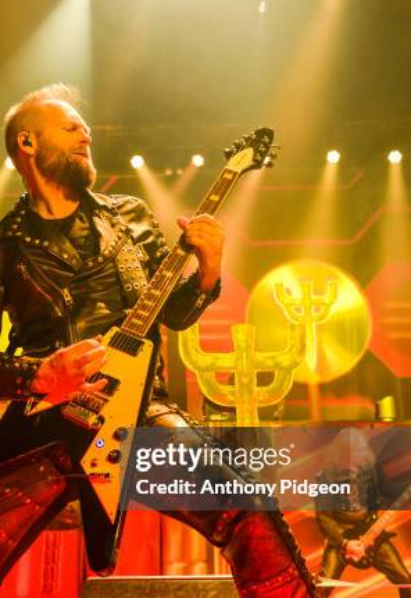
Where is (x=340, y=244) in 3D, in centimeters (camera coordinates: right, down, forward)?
(180, -73, 927)

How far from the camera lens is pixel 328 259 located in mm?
9155

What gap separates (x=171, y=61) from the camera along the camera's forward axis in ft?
23.7

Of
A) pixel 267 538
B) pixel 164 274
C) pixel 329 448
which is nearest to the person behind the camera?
pixel 267 538

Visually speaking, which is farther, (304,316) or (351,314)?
(351,314)

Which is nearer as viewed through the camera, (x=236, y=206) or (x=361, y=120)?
(x=361, y=120)

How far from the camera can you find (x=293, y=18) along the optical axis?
6908 millimetres

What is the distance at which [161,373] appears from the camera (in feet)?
8.38

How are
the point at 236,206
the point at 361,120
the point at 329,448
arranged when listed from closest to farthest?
the point at 329,448, the point at 361,120, the point at 236,206

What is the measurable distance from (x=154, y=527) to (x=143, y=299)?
3.73 meters

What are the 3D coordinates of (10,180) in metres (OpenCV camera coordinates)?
(-2.42, -1.47, 8.48)

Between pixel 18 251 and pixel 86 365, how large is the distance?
542 millimetres

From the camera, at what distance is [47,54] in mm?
6800

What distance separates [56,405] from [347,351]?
690cm

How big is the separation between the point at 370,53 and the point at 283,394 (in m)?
3.56

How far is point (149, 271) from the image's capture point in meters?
2.73

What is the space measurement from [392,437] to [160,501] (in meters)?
4.55

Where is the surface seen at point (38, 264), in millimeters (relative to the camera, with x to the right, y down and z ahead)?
(-622, -126, 2529)

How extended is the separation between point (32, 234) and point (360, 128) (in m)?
6.10

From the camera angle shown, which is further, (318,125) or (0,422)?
(318,125)

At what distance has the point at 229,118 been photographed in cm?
778

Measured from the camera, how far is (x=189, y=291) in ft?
8.60

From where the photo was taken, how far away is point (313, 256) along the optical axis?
9.20 meters
